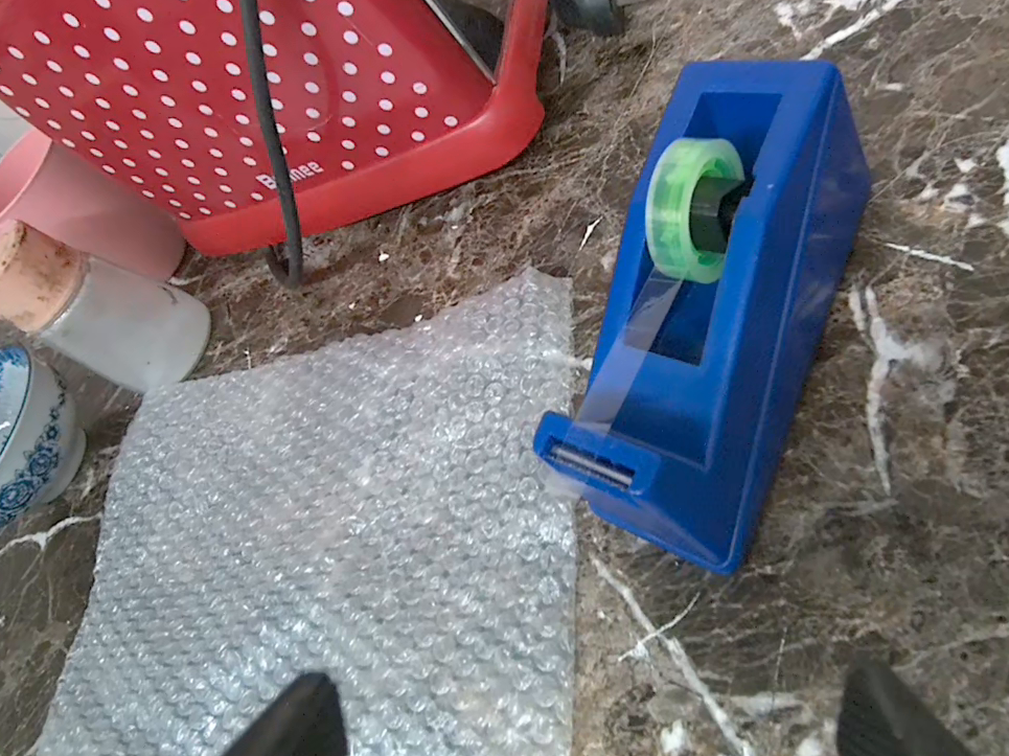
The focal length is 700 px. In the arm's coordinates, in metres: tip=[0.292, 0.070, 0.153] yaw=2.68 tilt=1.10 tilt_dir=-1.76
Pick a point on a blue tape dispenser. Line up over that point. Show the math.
Blue tape dispenser: pixel (708, 315)
Going straight down, the gripper lands at: (826, 751)
Error right in the picture ≈ -0.006 m
Error up in the picture ≈ 0.110 m
Picture right, in the arm's axes = (cos(yaw), sin(yaw)) = (cos(2.68), sin(2.68)) = (-0.895, 0.445)
Picture up, in the arm's axes = (-sin(yaw), cos(yaw)) = (-0.445, -0.895)
Move = error right × picture right + error up × picture up = -0.006 × (-0.895, 0.445) + 0.110 × (-0.445, -0.895) = (-0.044, -0.101) m
Target = tip + move = (0.292, 0.070) + (-0.044, -0.101) = (0.248, -0.031) m
Length of the move = √((-0.044)² + (-0.101)²) = 0.110 m
Lined up to begin with (within 0.02 m)? 0.110 ≥ 0.02, so no
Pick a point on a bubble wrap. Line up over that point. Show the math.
Bubble wrap: pixel (338, 528)
Going straight down, the gripper lands at: (826, 751)
Error right in the picture ≈ -0.209 m
Error up in the picture ≈ 0.086 m
Picture right, in the arm's axes = (cos(yaw), sin(yaw)) = (cos(2.68), sin(2.68)) = (-0.895, 0.445)
Picture up, in the arm's axes = (-sin(yaw), cos(yaw)) = (-0.445, -0.895)
Move = error right × picture right + error up × picture up = -0.209 × (-0.895, 0.445) + 0.086 × (-0.445, -0.895) = (0.149, -0.170) m
Target = tip + move = (0.292, 0.070) + (0.149, -0.170) = (0.441, -0.100) m
Length of the move = √(0.149² + (-0.170)²) = 0.226 m
Lined up to begin with (within 0.02 m)? 0.226 ≥ 0.02, so no
